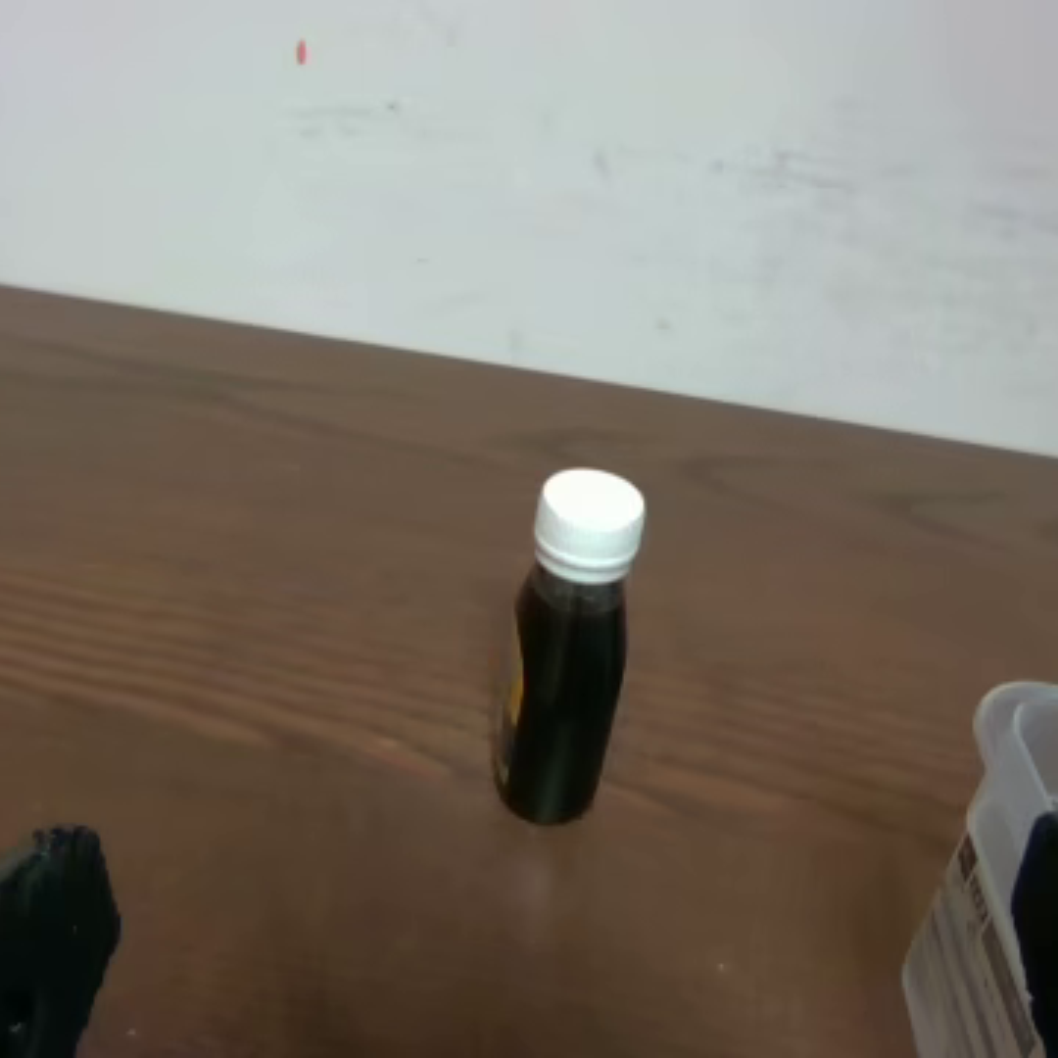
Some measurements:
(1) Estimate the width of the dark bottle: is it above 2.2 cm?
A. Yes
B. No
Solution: A.
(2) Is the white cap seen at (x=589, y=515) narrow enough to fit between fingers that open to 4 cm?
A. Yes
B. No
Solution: A.
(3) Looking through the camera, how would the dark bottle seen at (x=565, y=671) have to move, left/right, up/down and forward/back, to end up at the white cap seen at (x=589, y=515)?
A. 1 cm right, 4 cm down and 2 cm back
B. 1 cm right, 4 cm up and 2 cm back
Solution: B.
